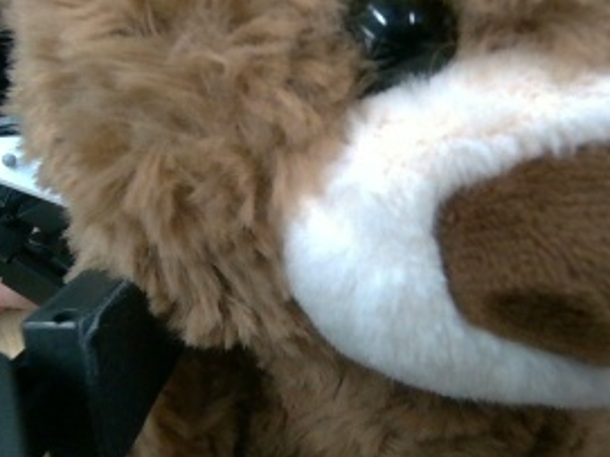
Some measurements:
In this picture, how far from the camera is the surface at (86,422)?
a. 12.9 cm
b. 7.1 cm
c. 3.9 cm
b
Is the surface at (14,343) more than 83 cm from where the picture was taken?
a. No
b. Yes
a
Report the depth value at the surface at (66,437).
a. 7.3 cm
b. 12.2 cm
a
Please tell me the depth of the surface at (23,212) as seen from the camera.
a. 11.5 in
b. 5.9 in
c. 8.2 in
a
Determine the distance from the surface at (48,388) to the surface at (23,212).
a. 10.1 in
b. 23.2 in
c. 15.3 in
a
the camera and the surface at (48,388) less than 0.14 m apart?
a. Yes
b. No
a
